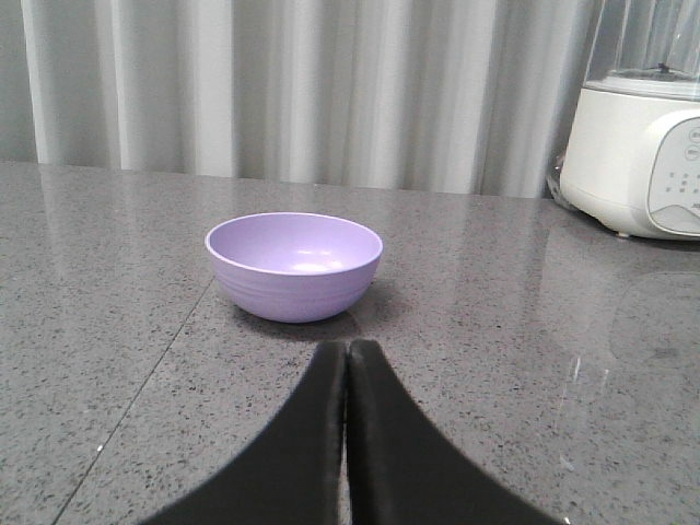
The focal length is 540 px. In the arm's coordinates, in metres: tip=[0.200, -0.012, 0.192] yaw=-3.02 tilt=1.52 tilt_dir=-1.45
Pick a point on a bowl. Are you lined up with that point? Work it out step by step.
Bowl: pixel (334, 259)
Spot straight below the gripper: below the image
Gap right in the image: about -0.001 m
Gap up in the image: about 0.323 m
Image right, in the arm's axes = (cos(yaw), sin(yaw)) = (cos(-3.02), sin(-3.02)) = (-0.993, -0.121)
Image up, in the arm's axes = (-sin(yaw), cos(yaw)) = (0.121, -0.993)
Move = gap right * image right + gap up * image up = -0.001 * (-0.993, -0.121) + 0.323 * (0.121, -0.993) = (0.040, -0.321) m
Goal = tip + move = (0.200, -0.012) + (0.040, -0.321) = (0.240, -0.333) m
Distance to move = sqrt(0.040^2 + (-0.321)^2) = 0.323 m
Lined up (within 0.02 m)? 0.323 >= 0.02, so no
